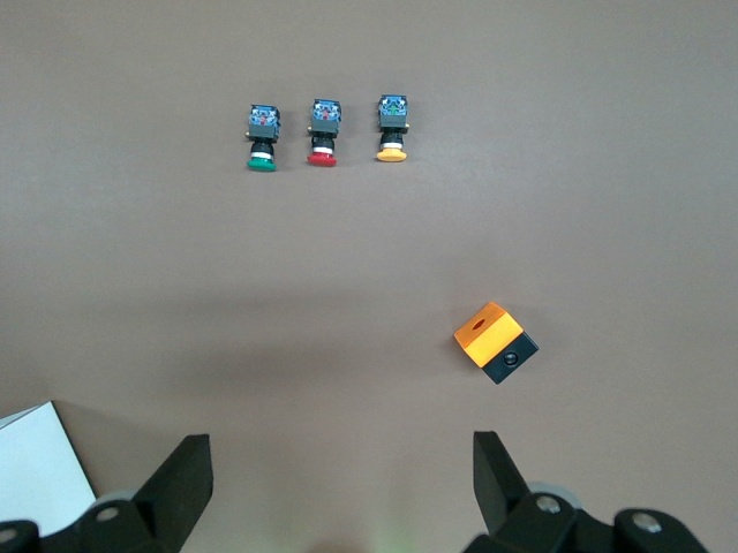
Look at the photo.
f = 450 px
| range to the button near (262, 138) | 56.7 cm |
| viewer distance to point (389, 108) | 56.0 cm |
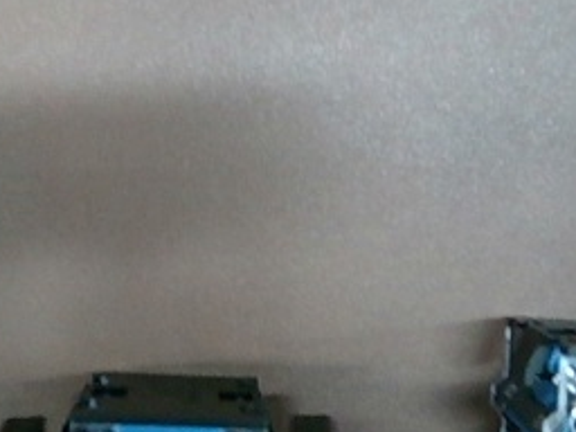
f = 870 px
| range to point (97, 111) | 16.1 cm |
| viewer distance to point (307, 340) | 16.9 cm |
